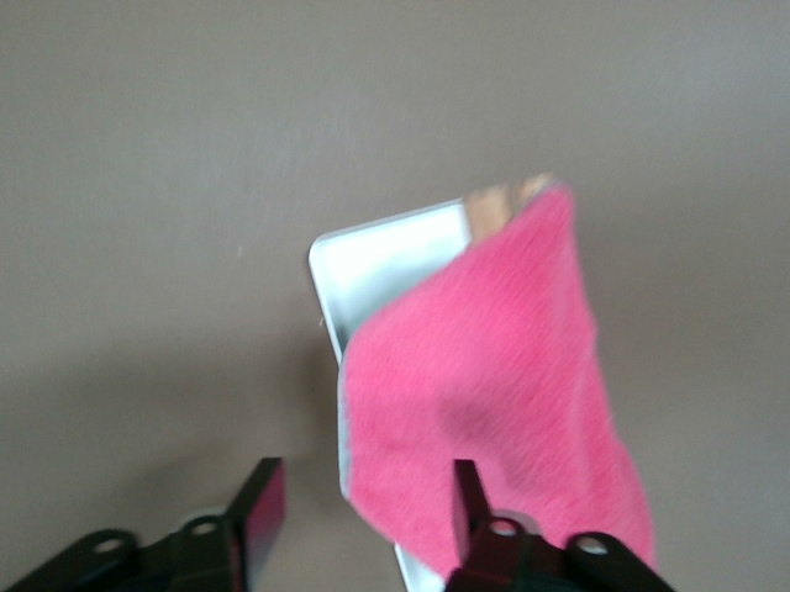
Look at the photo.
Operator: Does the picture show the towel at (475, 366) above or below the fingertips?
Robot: above
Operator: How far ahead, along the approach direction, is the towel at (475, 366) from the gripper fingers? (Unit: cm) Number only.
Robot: 2.8
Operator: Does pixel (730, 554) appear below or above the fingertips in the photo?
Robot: below
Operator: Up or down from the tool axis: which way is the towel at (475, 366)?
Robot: up
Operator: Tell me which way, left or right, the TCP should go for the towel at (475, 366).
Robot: right
